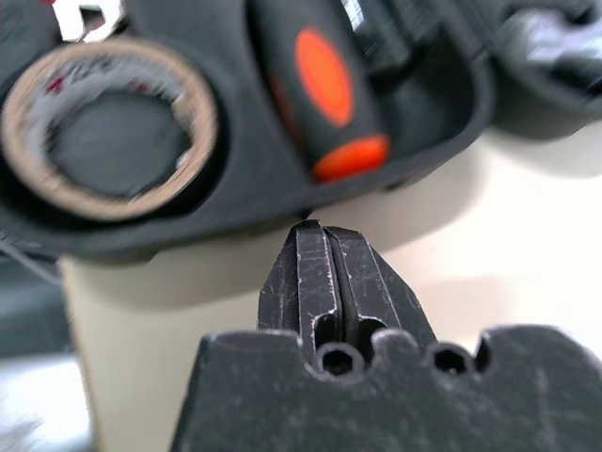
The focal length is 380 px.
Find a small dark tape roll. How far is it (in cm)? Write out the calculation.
Pixel: (109, 126)
Endpoints: (39, 196), (179, 56)
Apparent size = √((179 - 39)² + (196 - 56)²) = 198 px
Actual size ≈ 5.0 cm
Depth = focal length · actual size / apparent size = 380 · 5.0 / 198 = 9.6 cm
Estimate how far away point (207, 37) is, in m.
0.111
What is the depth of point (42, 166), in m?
0.092
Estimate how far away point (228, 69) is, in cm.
11.0
